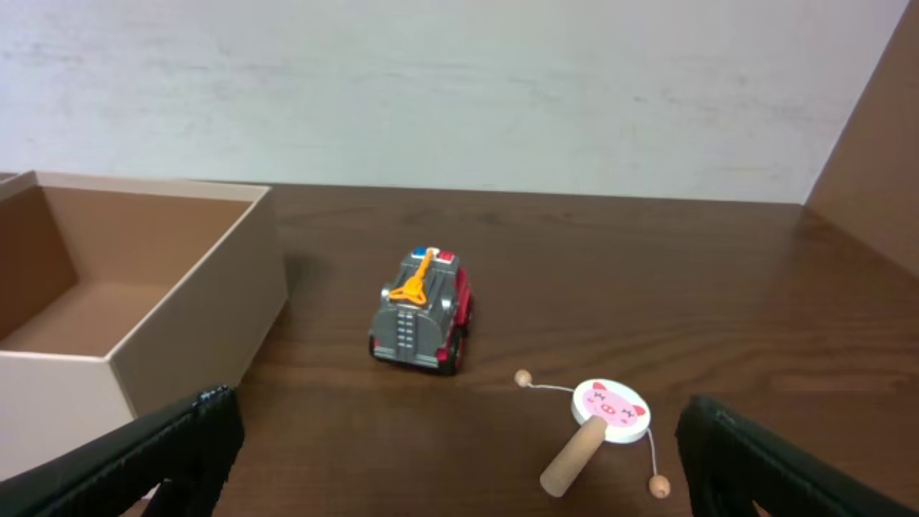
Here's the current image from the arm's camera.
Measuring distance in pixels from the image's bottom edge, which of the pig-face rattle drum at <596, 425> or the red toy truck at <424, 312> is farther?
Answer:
the red toy truck
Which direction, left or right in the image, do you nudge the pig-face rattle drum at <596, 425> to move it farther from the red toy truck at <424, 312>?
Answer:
right
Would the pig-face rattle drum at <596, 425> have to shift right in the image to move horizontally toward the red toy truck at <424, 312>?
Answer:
no
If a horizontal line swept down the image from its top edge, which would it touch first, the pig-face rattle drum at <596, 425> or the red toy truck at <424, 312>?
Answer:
the red toy truck
